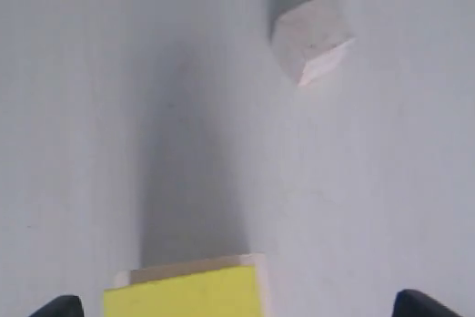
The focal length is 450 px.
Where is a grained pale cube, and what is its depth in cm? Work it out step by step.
Location: (312, 36)
Endpoints: (277, 58), (344, 21)
Apparent size = √((344 − 277)² + (58 − 21)²) = 77 px
Physical size ≈ 5.5 cm
Depth = focal length × physical size / apparent size = 450 × 5.5 / 77 = 32.1 cm
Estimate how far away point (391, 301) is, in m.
0.32
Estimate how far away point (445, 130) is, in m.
0.34
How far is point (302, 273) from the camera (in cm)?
32.1
